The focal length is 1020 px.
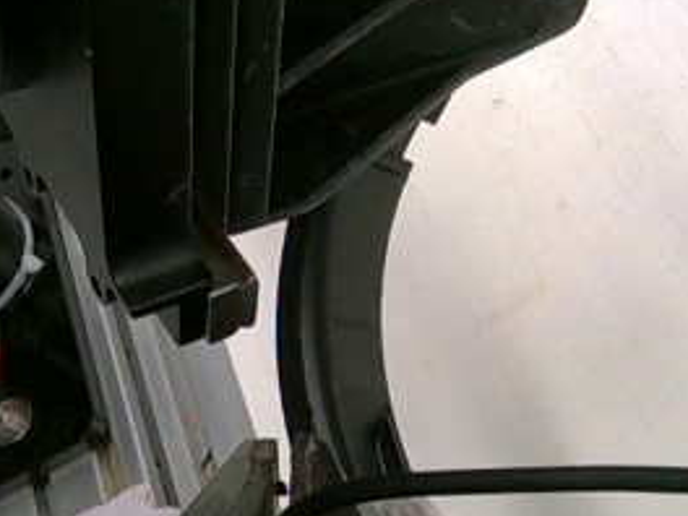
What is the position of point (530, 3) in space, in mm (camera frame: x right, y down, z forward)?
(29, -40, 166)

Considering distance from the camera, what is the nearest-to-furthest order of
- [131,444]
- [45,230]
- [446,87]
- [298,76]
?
[298,76] → [446,87] → [131,444] → [45,230]

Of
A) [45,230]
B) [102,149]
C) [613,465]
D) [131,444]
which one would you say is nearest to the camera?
[102,149]

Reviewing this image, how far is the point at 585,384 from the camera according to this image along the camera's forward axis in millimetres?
331

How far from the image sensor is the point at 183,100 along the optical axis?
102mm

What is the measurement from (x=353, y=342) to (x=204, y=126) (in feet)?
0.24

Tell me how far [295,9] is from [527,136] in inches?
10.57

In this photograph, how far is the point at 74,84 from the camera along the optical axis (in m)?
0.10

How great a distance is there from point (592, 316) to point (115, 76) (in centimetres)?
27.0

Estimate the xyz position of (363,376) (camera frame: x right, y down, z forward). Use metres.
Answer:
(0.003, 0.022, 0.186)

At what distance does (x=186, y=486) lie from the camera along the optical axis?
38.3 cm

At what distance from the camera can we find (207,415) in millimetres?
390

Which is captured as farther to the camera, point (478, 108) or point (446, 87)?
point (478, 108)

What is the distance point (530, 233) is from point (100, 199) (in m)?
0.28

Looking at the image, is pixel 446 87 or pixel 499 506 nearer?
pixel 446 87

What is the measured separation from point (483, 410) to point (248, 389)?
0.09 meters

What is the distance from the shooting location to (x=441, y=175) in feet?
1.29

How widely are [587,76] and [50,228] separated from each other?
9.15 inches

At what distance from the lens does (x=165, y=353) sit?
41.7 cm

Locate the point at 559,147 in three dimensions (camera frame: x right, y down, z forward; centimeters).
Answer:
(7.8, -4.0, 38.0)

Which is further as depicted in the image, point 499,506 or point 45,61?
point 499,506

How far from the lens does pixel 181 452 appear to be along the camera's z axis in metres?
0.39

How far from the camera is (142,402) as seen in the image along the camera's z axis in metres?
0.41
